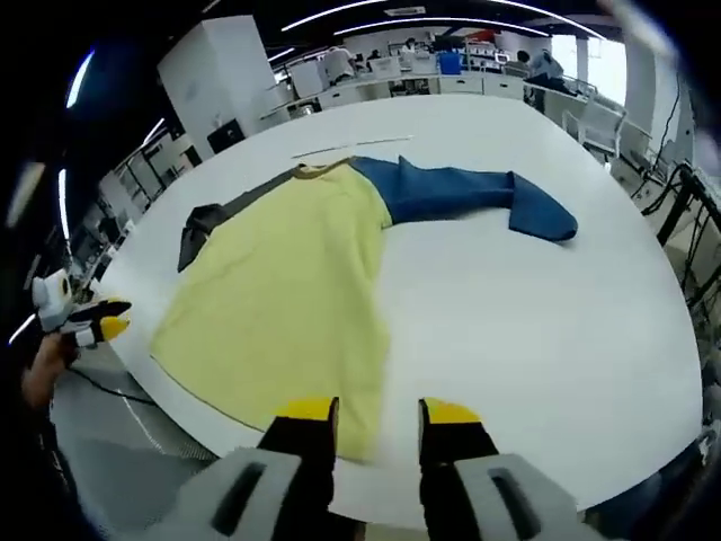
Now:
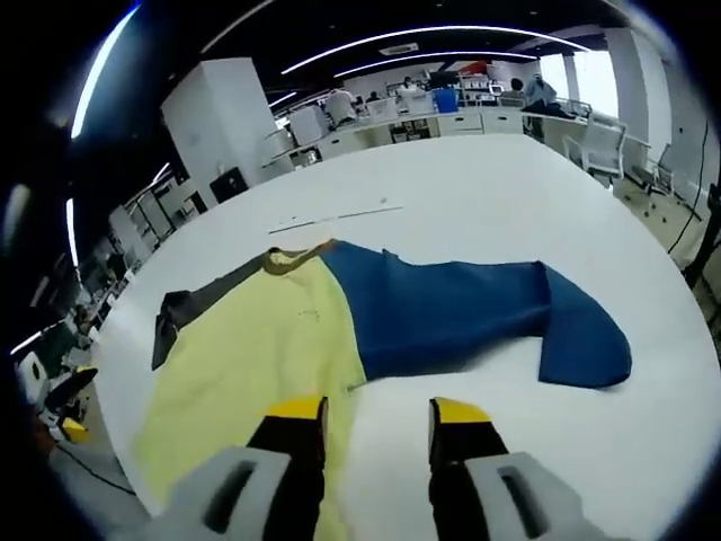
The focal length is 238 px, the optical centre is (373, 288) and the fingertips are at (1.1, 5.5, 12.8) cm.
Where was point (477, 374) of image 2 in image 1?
[465, 223]
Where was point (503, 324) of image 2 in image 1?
[481, 194]
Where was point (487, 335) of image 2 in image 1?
[471, 199]
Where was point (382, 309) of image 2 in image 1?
[401, 189]
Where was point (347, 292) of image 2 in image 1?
[372, 181]
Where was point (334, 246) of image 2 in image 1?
[356, 159]
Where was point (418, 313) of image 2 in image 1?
[426, 190]
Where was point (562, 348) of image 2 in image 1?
[524, 214]
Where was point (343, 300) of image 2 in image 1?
[369, 185]
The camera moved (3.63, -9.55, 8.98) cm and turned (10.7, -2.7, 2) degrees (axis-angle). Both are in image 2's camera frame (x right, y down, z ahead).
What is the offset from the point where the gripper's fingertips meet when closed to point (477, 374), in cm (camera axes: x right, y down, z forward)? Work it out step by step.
Same point in image 1: (465, 223)
Lens distortion: too large to triangulate
Depth by eye ≈ 15.7 cm
Right of the camera ≈ 7.7 cm
Down from the camera ≈ 6.4 cm
From the fingertips = (right, down, depth) − fingertips = (7.7, 6.4, 15.7) − (1.1, 5.5, 12.8) = (6.6, 0.9, 2.9) cm
Between the fingers? no
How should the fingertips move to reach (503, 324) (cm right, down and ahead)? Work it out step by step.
Same point in image 1: (481, 194)
Lens distortion: too large to triangulate
Depth by eye ≈ 16.4 cm
Right of the camera ≈ 10.0 cm
Down from the camera ≈ 2.7 cm
From the fingertips = (right, down, depth) − fingertips = (10.0, 2.7, 16.4) − (1.1, 5.5, 12.8) = (8.9, -2.8, 3.6) cm
Between the fingers? no
